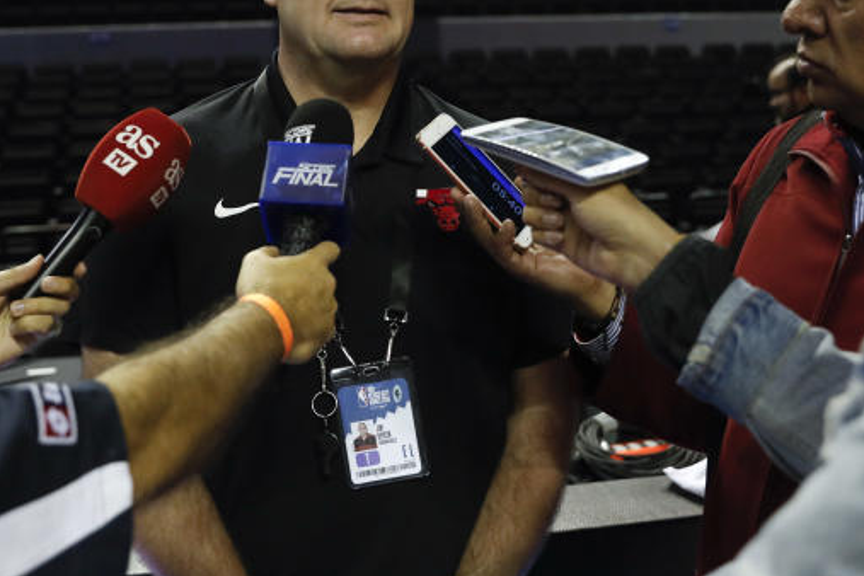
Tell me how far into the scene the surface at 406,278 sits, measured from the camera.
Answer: about 1.43 meters
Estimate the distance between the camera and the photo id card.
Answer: about 1.39 meters
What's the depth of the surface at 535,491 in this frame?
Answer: about 1.45 meters
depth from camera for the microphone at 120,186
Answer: about 1.33 meters
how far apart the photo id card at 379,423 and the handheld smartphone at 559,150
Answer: about 0.36 meters
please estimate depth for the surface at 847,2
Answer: about 1.37 meters
